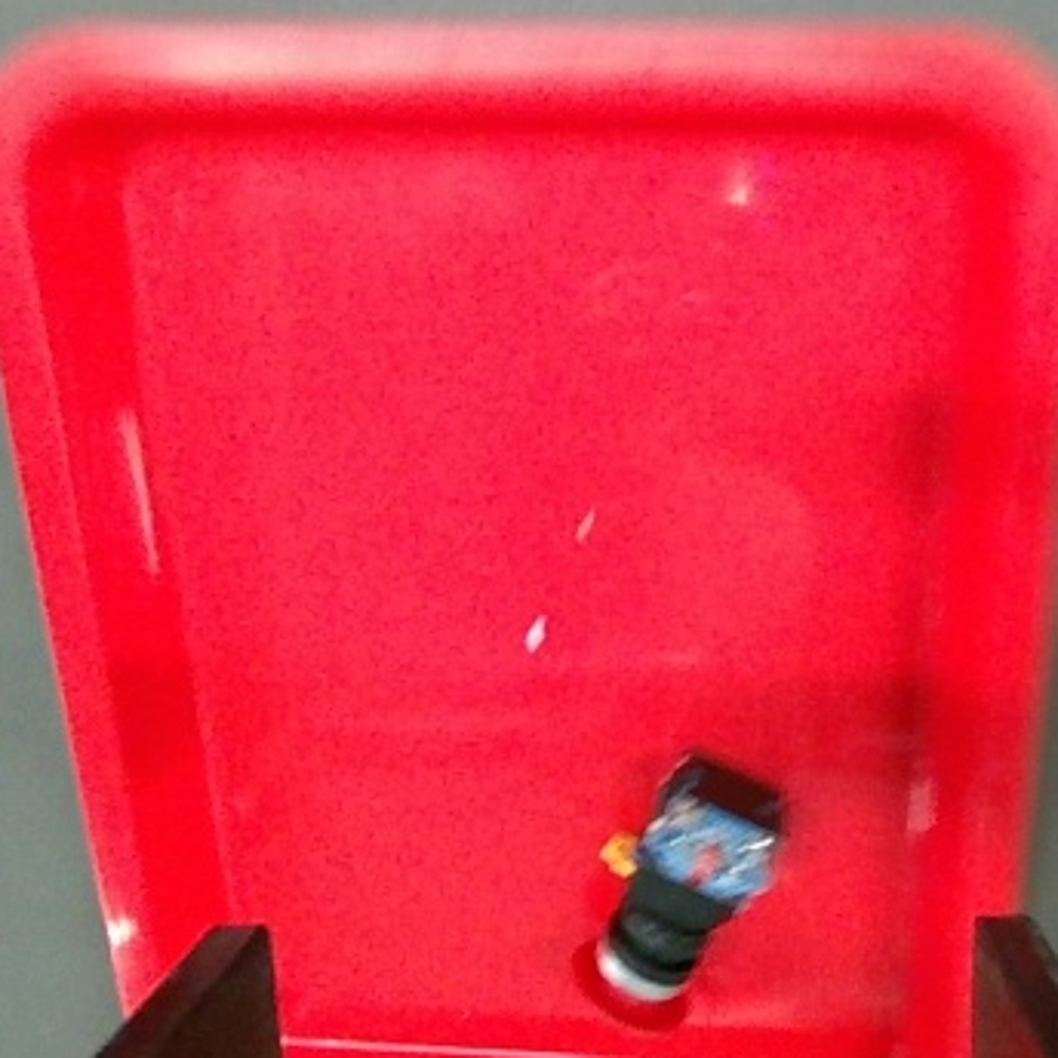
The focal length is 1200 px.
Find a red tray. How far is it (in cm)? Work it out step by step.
Location: (527, 413)
Edges: (47, 605), (1050, 611)
Apparent span = sqrt((1050 - 47)**2 + (611 - 605)**2) = 1003 px
True span ~ 26.6 cm
Distance = focal length * true span / apparent span = 1200 * 26.6 / 1003 = 31.8 cm
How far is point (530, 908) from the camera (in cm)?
37.0
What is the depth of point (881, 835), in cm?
35.3
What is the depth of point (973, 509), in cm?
31.1
